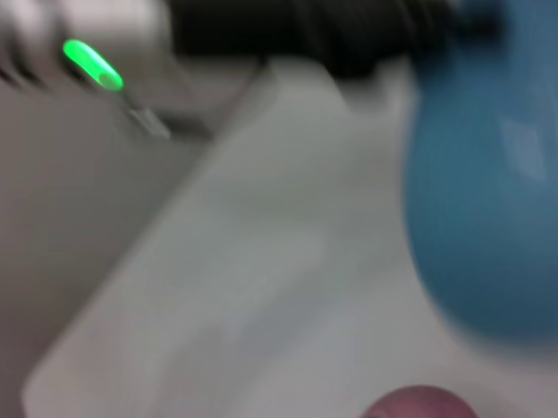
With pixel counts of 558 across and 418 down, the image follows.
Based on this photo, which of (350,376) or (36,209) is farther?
(36,209)

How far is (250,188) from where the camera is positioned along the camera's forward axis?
2.179 feet

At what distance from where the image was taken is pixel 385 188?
497 millimetres

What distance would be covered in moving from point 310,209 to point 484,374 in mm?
261

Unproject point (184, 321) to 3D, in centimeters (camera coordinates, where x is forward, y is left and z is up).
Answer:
(57.0, 9.9, -11.9)

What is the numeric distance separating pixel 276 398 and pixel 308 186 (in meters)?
0.239

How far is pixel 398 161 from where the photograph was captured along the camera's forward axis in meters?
0.509

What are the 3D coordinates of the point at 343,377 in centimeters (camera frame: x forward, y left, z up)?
(39.2, -4.7, -12.2)

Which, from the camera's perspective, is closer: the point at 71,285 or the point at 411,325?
the point at 411,325

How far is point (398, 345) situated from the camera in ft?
1.249

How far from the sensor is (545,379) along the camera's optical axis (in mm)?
309

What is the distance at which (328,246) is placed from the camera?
1.628 ft

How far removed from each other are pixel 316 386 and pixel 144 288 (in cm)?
33.6

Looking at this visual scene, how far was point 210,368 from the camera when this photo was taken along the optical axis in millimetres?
494

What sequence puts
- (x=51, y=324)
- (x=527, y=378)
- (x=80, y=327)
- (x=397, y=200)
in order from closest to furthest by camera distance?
(x=527, y=378), (x=397, y=200), (x=80, y=327), (x=51, y=324)

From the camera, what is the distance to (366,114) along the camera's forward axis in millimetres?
600

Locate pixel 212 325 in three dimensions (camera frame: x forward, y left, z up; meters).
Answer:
(0.534, 0.065, -0.115)

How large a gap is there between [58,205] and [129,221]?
0.115 m

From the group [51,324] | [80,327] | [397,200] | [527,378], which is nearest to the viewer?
[527,378]

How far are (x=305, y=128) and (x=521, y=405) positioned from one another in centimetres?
43.5

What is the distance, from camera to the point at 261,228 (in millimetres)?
590

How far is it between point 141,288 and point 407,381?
41.1cm

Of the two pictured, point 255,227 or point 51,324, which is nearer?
point 255,227
